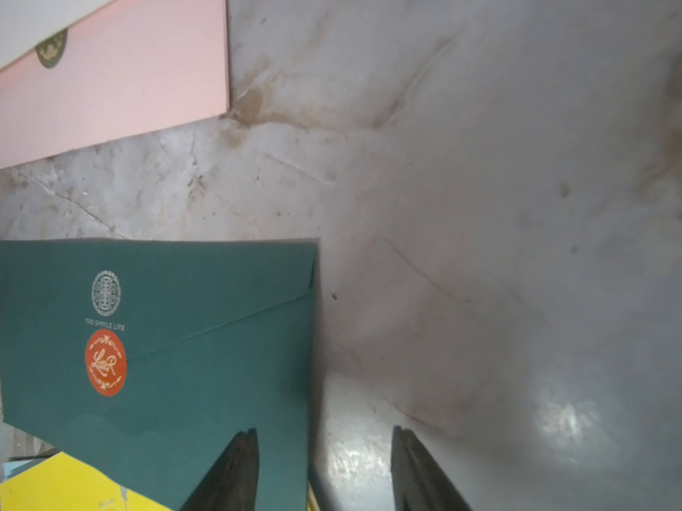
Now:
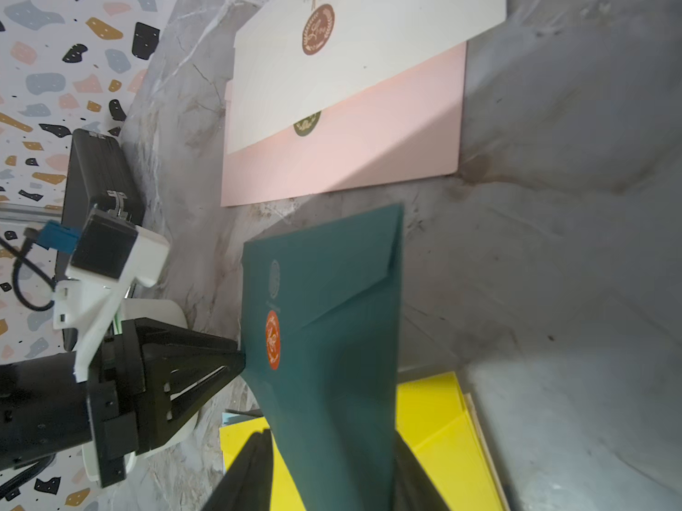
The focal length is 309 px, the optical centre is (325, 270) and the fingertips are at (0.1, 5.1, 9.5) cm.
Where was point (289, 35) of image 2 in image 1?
out of view
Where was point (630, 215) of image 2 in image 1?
[388, 152]
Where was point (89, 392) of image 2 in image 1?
out of view
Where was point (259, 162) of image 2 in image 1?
out of view
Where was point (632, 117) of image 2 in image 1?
[381, 42]
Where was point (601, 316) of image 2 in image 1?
[374, 266]
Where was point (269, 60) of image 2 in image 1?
out of view
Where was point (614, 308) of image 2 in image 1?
[383, 255]
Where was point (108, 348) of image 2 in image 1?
out of view
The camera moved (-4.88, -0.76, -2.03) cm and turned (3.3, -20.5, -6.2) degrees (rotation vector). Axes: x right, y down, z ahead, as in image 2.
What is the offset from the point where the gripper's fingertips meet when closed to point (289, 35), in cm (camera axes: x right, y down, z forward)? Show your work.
In image 1: out of view, so can't triangulate
Depth ~ 23.0 cm
Right of the camera ~ -2.7 cm
Down from the camera ~ -16.4 cm
From the fingertips = (right, down, depth) - fingertips = (-2.7, -16.4, 23.0) - (0.1, 5.1, 9.5) = (-2.8, -21.5, 13.5) cm
Between the fingers? no
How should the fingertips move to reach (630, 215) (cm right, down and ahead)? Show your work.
In image 1: (388, 152)
Lens distortion: small
With the camera's turn undone = (388, 152) rotated by (-3.3, 20.5, 6.2) degrees = (529, 170)
Disparity in x = 529 - 630 = -101 px
Pixels from centre = 529 - 325 = 204 px
Depth = (focal length * move right - pixels from centre * move ahead) / disparity = (309 * (-4.88) - 204 * (-2.03)) / (-101) = (-1507.92 - (-414.12)) / (-101) = -1093.8 / (-101) = 10.8 cm
Right of the camera = (x - centre x) * depth / focal length = (630 - 325) * 10.8 / 309 = 10.7 cm
Down from the camera = (y - centre y) * depth / focal length = (215 - 270) * 10.8 / 309 = -1.9 cm
From the fingertips = (right, down, depth) - fingertips = (10.7, -1.9, 10.8) - (0.1, 5.1, 9.5) = (10.6, -7.0, 1.3) cm
Between the fingers? no
